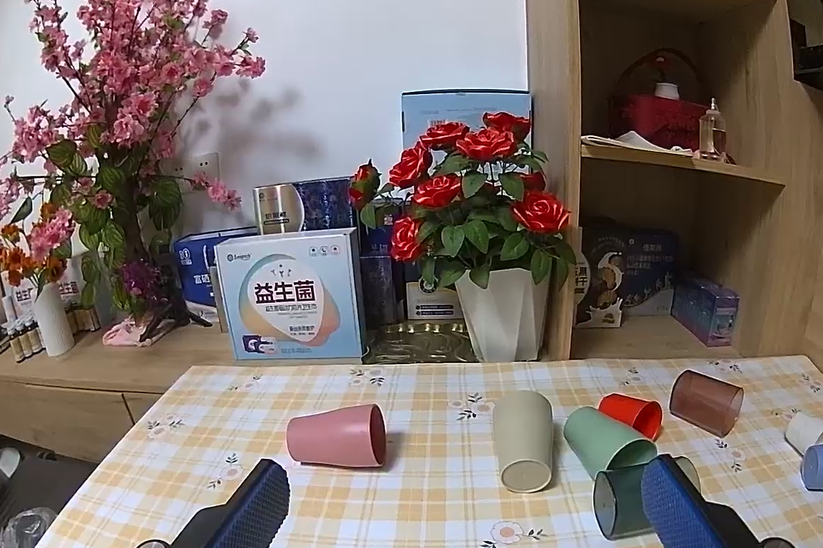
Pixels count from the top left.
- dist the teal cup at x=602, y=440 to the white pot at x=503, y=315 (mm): 320
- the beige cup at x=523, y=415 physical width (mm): 62
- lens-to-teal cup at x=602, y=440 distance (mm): 429
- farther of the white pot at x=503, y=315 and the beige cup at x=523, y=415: white pot
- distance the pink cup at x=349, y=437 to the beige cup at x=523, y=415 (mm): 190
